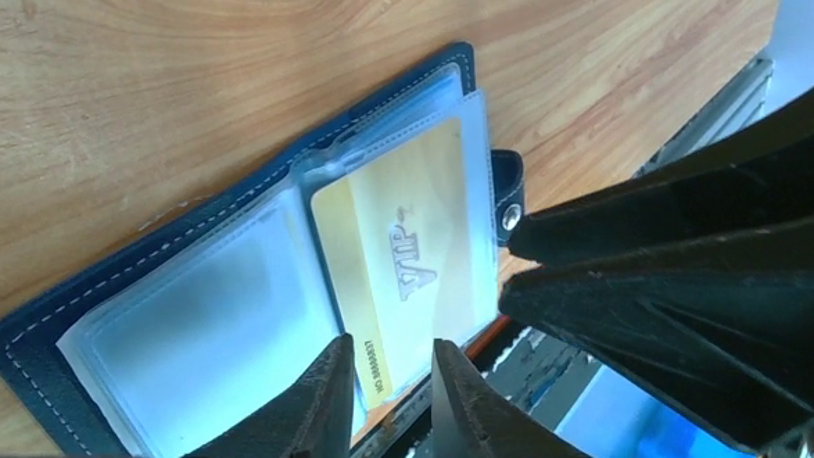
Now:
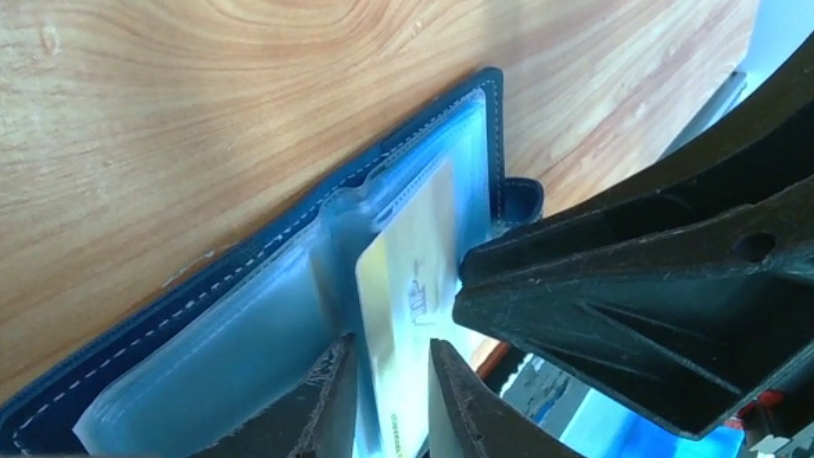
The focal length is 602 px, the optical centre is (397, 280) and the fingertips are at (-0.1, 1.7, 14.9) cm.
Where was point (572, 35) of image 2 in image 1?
[557, 15]
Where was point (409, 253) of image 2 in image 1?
[378, 213]
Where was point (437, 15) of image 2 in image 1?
out of view
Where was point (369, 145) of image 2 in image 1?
[339, 112]
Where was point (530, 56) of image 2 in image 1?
[510, 34]
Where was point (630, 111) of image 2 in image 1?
[629, 93]
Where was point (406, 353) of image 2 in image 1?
[386, 291]
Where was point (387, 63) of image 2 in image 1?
[356, 36]
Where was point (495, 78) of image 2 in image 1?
[465, 52]
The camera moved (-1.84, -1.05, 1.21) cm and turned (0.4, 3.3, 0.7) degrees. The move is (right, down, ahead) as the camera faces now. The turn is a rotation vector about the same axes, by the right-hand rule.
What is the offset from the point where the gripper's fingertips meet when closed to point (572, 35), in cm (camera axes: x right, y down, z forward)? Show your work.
In image 1: (557, 15)
Lens distortion: small
Without the rotation = (557, 15) rotated by (-0.4, -3.3, -0.7) degrees = (517, 22)
Parallax in x = 517 - 572 = -55 px
Pixels from centre = 517 - 397 = 120 px
Depth = (focal length * move right - pixels from centre * move ahead) / parallax = (602 * (-1.84) - 120 * 1.21) / (-55) = (-1107.68 - 145.2) / (-55) = -1252.88 / (-55) = 22.8 cm
Right of the camera = (x - centre x) * depth / focal length = (572 - 397) * 22.8 / 602 = 6.6 cm
Down from the camera = (y - centre y) * depth / focal length = (35 - 280) * 22.8 / 602 = -9.3 cm
From the fingertips = (right, down, depth) - fingertips = (6.6, -9.3, 22.8) - (-0.1, 1.7, 14.9) = (6.7, -11.0, 7.9) cm
Between the fingers? no
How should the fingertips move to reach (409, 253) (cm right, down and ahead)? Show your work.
In image 1: (378, 213)
Lens distortion: small
Without the rotation = (378, 213) rotated by (-0.4, -3.3, -0.7) degrees = (342, 217)
Parallax in x = 342 - 409 = -67 px
Pixels from centre = 342 - 397 = -55 px
Depth = (focal length * move right - pixels from centre * move ahead) / parallax = (602 * (-1.84) - (-55) * 1.21) / (-67) = (-1107.68 - (-66.55)) / (-67) = -1041.13 / (-67) = 15.5 cm
Right of the camera = (x - centre x) * depth / focal length = (409 - 397) * 15.5 / 602 = 0.3 cm
Down from the camera = (y - centre y) * depth / focal length = (253 - 280) * 15.5 / 602 = -0.7 cm
From the fingertips = (right, down, depth) - fingertips = (0.3, -0.7, 15.5) - (-0.1, 1.7, 14.9) = (0.4, -2.4, 0.6) cm
Between the fingers? no
